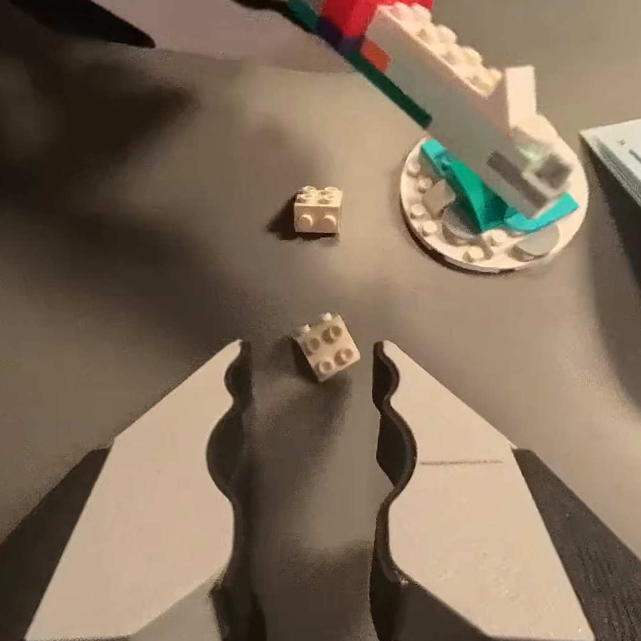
The z-distance from the camera to the spot at x=598, y=494 is 14.3 centimeters.
The range from the camera to the spot at x=206, y=418 is 10.0 centimeters.
The distance from the camera to the spot at x=510, y=31 is 22.4 centimeters.
Between the spot at x=130, y=624 and the spot at x=232, y=415, the one closer to the camera is the spot at x=130, y=624.
The spot at x=401, y=392 is at a depth of 10.9 centimeters.
